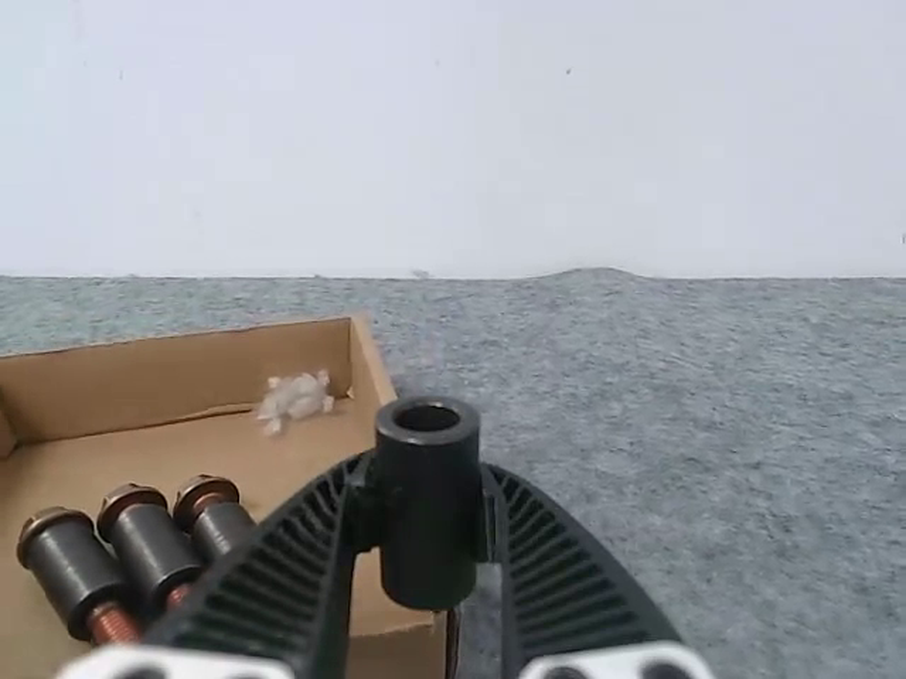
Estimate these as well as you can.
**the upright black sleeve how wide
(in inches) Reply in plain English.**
To fit around the upright black sleeve, the fingers should spread 0.7 inches.

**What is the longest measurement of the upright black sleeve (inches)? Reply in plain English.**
At its longest, the upright black sleeve measures roughly 1.6 inches.

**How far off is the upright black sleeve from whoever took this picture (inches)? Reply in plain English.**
The camera sees the upright black sleeve at a depth of 4.3 inches.

